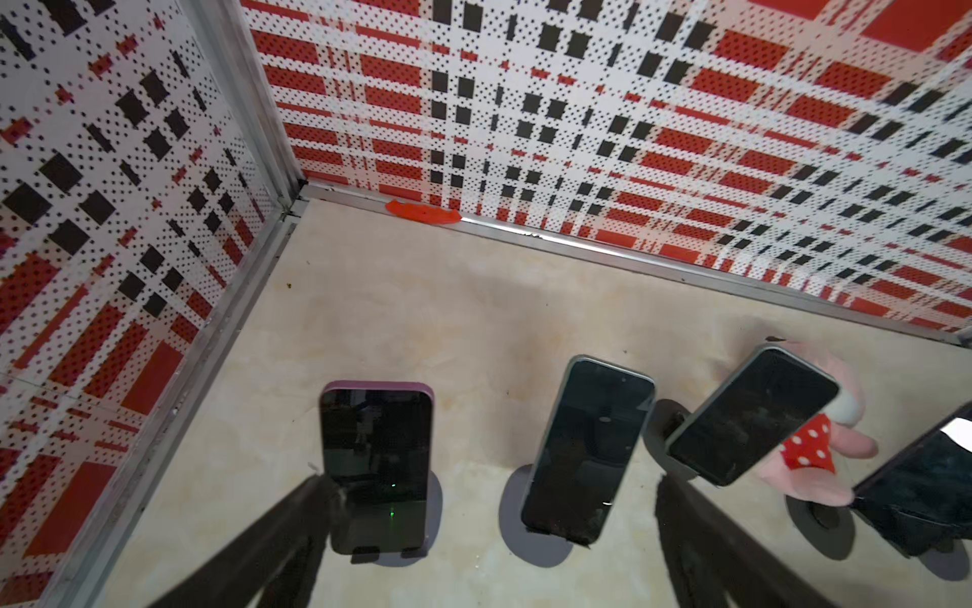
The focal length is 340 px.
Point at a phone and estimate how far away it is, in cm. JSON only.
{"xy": [605, 397], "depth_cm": 26.5}
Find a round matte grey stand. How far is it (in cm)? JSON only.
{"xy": [541, 549], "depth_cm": 33.9}
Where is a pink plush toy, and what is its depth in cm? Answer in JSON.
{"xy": [795, 469], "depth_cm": 36.9}
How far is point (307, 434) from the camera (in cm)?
35.1
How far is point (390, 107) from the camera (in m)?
0.431
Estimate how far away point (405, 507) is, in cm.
25.6
